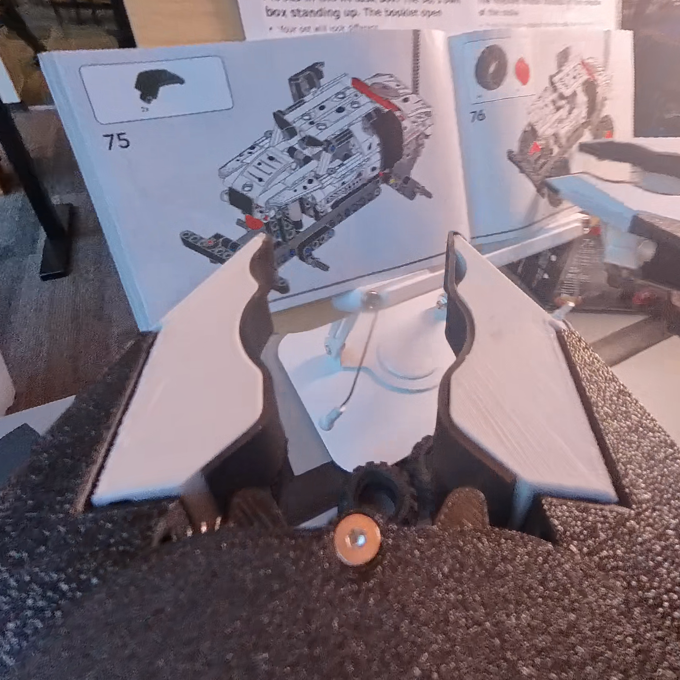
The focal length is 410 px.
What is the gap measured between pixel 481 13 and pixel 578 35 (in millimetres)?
79

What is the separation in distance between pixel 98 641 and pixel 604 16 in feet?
1.309

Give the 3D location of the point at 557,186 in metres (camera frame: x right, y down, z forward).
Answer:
(0.144, -0.102, 0.246)

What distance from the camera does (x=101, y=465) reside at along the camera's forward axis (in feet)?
0.233

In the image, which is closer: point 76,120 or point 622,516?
point 622,516

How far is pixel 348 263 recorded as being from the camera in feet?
0.721

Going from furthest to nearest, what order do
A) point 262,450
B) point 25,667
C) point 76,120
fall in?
point 76,120 > point 262,450 > point 25,667

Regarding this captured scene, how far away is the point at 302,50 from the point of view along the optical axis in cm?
17.5

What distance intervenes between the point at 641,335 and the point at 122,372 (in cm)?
51.5

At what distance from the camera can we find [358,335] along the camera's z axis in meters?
0.423

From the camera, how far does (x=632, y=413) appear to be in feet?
0.239

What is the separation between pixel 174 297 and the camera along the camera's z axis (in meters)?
0.197

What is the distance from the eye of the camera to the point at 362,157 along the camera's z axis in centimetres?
20.2

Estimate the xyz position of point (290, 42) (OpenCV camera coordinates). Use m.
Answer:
(-0.022, -0.139, 0.173)

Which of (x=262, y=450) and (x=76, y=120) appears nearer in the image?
(x=262, y=450)

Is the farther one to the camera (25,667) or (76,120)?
(76,120)

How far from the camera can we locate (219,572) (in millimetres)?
55

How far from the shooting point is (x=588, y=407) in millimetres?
74

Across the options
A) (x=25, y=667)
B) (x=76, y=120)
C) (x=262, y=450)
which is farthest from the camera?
(x=76, y=120)

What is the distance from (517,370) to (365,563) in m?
0.047

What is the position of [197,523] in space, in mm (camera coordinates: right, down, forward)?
(-21, 27, 69)

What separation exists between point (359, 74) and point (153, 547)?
208mm

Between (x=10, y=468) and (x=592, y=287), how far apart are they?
1.767 feet
